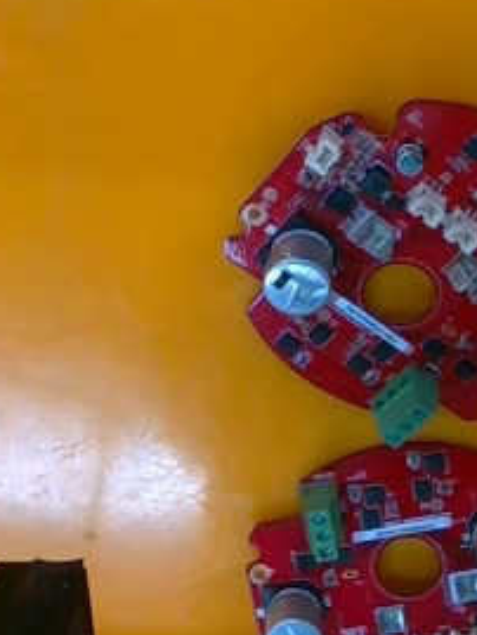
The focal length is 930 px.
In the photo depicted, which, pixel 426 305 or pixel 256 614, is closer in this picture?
pixel 426 305

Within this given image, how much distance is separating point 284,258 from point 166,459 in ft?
0.26

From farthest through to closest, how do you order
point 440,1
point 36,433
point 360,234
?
point 36,433 > point 360,234 > point 440,1

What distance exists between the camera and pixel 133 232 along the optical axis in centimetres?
23.9

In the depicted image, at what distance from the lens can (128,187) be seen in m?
0.23

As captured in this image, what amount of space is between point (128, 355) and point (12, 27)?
91 mm

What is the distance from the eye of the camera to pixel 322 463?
0.27m

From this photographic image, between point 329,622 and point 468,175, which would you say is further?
point 329,622

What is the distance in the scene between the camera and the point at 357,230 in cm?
22.8

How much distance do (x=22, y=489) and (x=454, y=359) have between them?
0.416 ft

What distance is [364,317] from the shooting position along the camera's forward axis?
9.53 inches

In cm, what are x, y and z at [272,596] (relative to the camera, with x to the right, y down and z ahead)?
(1.0, 7.8, 28.2)

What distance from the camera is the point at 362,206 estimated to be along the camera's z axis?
224mm

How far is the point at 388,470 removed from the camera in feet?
0.88

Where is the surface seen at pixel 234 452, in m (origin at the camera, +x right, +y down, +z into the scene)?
(-0.001, 0.036, 0.270)

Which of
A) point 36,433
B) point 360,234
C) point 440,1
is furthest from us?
point 36,433

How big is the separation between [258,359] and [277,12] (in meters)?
0.09

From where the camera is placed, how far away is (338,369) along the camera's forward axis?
253 mm

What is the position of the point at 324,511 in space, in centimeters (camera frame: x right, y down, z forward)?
(2.4, 5.2, 26.7)

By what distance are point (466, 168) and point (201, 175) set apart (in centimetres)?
6.5

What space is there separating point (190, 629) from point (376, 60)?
18.2 centimetres

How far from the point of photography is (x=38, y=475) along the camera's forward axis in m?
0.28
